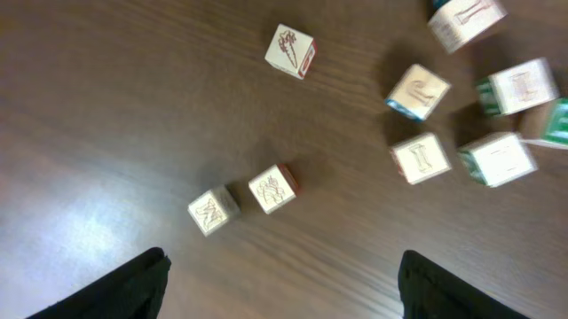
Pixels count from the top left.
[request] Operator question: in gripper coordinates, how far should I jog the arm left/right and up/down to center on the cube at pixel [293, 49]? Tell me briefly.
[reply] Move the gripper 8 millimeters right and 55 millimeters up.
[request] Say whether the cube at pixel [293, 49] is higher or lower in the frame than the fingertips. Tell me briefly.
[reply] In the frame, the cube at pixel [293, 49] appears higher than the fingertips.
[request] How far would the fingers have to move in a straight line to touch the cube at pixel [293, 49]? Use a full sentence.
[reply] The cube at pixel [293, 49] is located 185 millimeters from the end effector's fingertips.
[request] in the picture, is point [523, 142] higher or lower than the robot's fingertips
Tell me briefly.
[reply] In the picture, point [523, 142] appears higher than the robot's fingertips.
